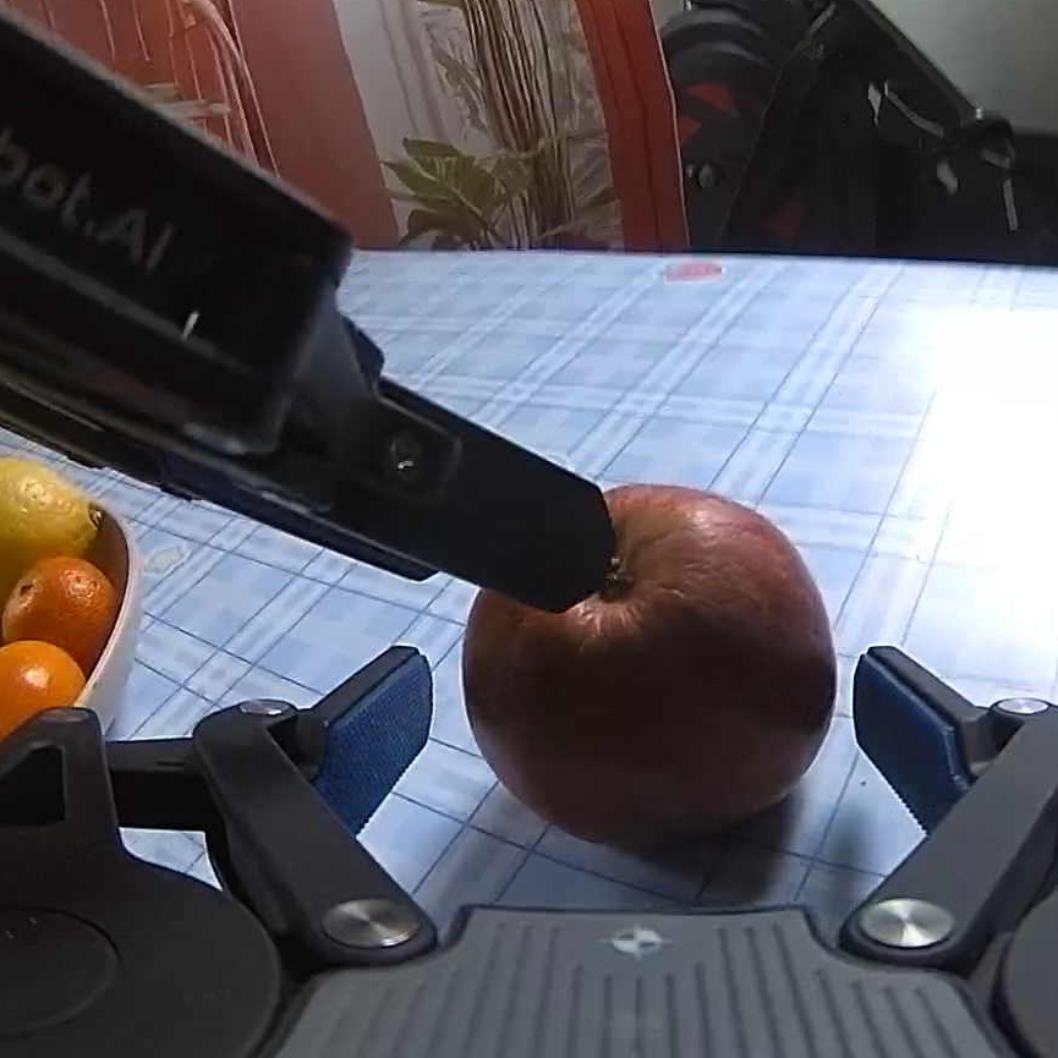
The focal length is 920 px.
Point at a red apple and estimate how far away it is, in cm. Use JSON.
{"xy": [667, 708], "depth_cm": 12.0}
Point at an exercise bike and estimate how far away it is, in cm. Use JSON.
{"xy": [823, 135], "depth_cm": 104.5}
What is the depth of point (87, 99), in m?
0.052
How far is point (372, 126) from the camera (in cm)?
90.5
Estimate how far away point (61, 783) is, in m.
0.072
